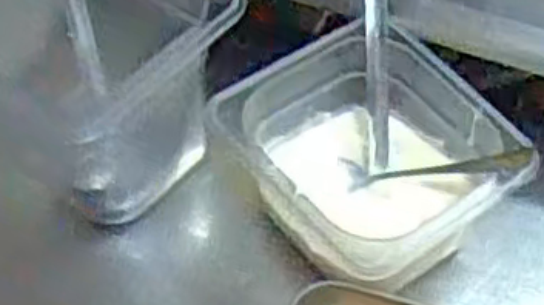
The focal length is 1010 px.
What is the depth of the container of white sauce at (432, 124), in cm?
70.0
